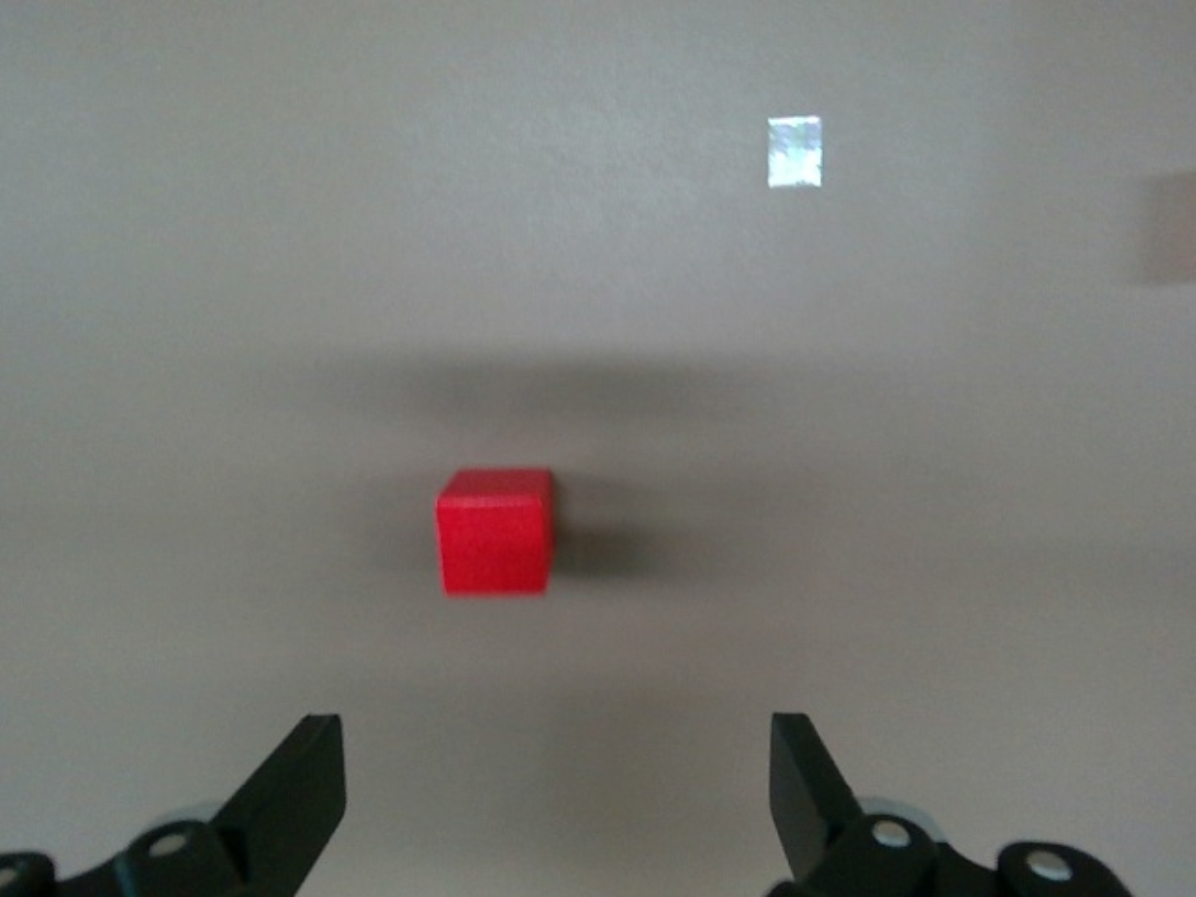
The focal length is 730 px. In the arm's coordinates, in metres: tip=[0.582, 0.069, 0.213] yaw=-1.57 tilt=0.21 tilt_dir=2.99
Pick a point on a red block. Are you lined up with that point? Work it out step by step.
Red block: at (492, 512)
Spot straight below the gripper: (594, 461)
Offset right in the image ~ -0.043 m
Offset up in the image ~ -0.007 m
Image right, in the arm's axes = (cos(yaw), sin(yaw)) = (cos(-1.57), sin(-1.57)) = (0.001, -1.000)
Image up, in the arm's axes = (-sin(yaw), cos(yaw)) = (1.000, 0.001)
Move = offset right * image right + offset up * image up = -0.043 * (0.001, -1.000) + (-0.007) * (1.000, 0.001) = (-0.007, 0.043) m
New position = tip + move = (0.582, 0.069) + (-0.007, 0.043) = (0.575, 0.112) m
Distance to move = sqrt((-0.007)**2 + 0.043**2) = 0.044 m
Lined up (within 0.02 m)? 0.044 >= 0.02, so no
